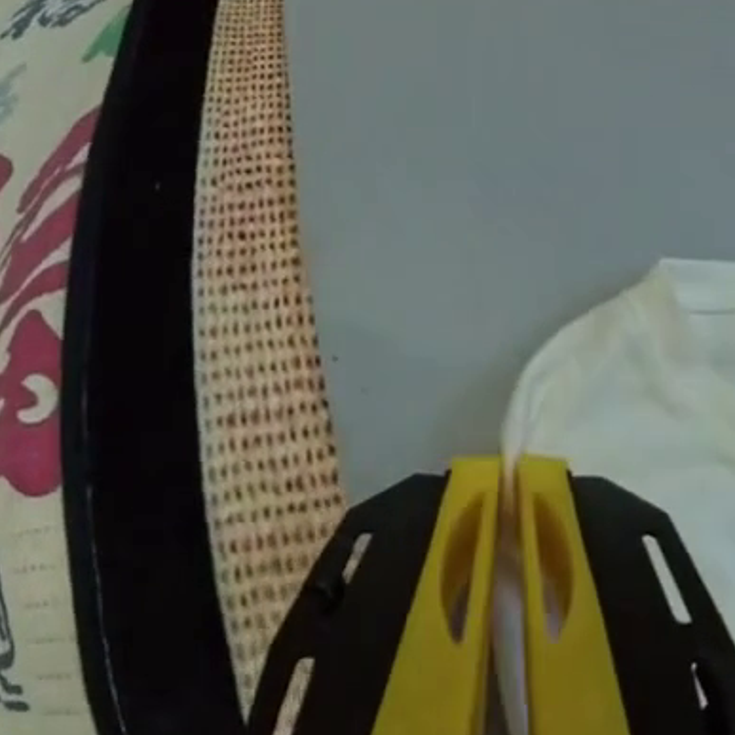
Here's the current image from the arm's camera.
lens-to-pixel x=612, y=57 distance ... 34.0 cm
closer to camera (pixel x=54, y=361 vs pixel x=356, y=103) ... Pixel x=54, y=361
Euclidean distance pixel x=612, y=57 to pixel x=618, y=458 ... 31.1 cm
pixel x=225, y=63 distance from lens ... 36.3 cm
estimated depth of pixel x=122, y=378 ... 26.1 cm
